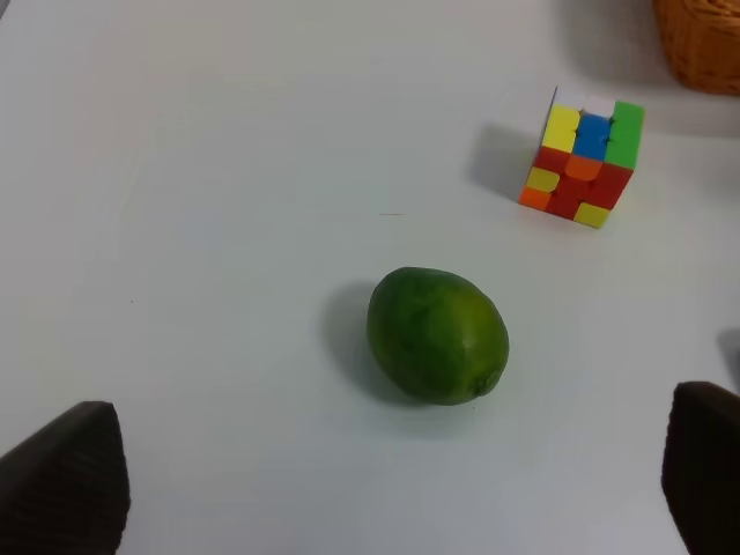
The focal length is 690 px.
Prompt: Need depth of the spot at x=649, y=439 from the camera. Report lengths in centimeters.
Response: It's about 25.8 cm away.

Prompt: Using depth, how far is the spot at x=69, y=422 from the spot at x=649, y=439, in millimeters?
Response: About 214 mm.

